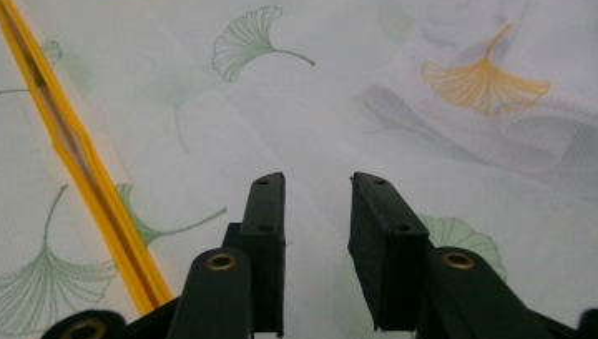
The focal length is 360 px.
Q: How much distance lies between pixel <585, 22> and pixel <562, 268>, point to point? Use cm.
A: 13.1 centimetres
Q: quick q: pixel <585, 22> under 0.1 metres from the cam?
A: No
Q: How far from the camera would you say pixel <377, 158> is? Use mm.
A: 185 millimetres
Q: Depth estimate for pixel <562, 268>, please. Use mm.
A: 149 millimetres
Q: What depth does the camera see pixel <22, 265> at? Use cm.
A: 14.2 centimetres
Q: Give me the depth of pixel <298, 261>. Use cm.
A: 15.5 centimetres
